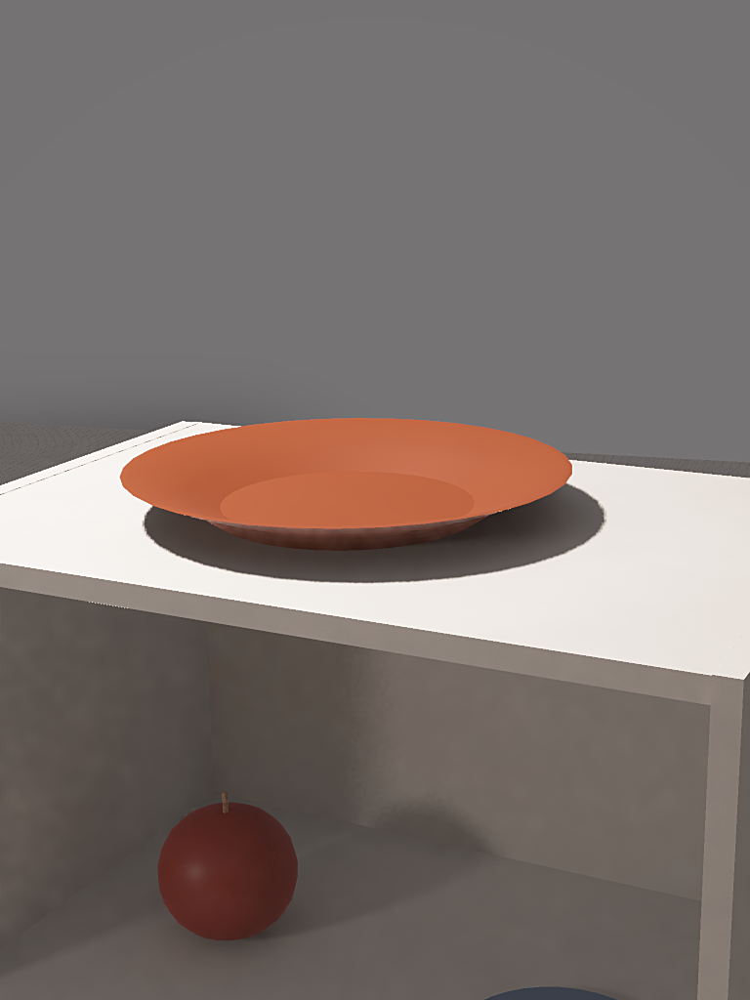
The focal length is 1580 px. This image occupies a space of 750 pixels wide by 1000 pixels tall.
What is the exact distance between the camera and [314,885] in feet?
2.624

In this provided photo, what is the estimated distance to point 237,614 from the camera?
566mm

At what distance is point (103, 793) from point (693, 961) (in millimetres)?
302

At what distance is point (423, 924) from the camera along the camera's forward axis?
76.2 centimetres

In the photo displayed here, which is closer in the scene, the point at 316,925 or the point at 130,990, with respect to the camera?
the point at 130,990

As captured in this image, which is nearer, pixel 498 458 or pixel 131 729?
pixel 498 458

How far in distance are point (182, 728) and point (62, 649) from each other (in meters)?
0.125

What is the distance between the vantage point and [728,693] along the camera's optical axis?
1.599 ft

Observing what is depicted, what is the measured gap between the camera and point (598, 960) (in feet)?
2.392

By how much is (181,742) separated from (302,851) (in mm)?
92

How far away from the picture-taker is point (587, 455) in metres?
5.210

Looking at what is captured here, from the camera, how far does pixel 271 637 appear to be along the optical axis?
2.820 feet

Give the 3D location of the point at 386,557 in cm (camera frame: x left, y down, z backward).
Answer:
(-0.4, 2.2, -61.2)

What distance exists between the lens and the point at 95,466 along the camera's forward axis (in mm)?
760

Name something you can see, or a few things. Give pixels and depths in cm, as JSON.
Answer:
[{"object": "plate", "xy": [346, 479], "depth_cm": 71.2}]

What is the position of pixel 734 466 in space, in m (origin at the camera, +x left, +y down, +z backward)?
(-1.145, -0.107, -5.044)

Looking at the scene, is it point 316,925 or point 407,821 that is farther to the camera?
point 407,821

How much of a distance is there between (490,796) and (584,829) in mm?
52
